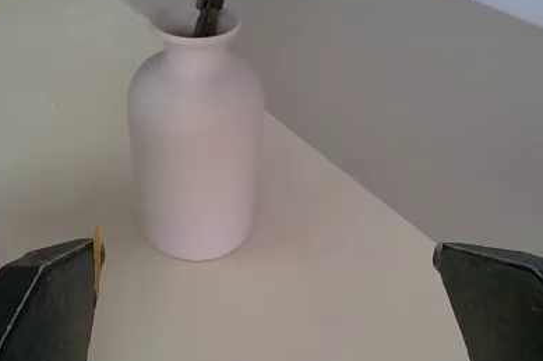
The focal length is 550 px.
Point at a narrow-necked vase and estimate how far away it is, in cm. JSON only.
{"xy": [197, 148], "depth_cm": 28.8}
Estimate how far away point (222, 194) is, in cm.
31.2
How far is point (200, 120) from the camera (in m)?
0.28
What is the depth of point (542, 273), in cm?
7.4
